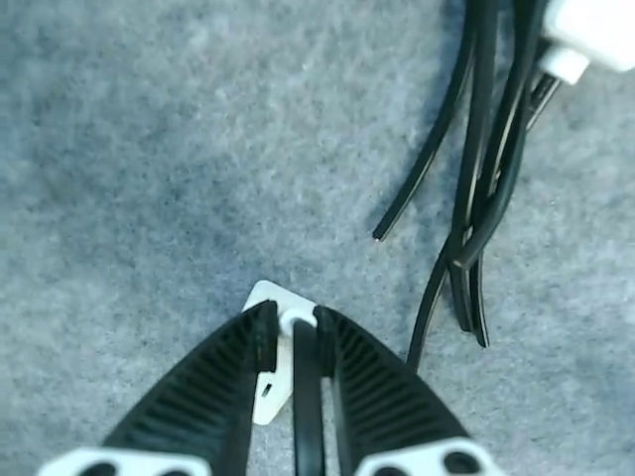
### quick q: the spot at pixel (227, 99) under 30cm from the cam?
yes

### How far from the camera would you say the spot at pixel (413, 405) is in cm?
9.1cm

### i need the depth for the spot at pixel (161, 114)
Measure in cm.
14.7cm

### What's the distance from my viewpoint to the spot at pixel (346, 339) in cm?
11.6cm

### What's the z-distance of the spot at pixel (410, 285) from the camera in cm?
16.4cm

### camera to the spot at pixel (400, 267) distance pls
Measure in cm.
16.2cm

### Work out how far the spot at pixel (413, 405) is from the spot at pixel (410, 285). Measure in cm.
7.7cm

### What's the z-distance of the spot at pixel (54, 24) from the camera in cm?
13.8cm

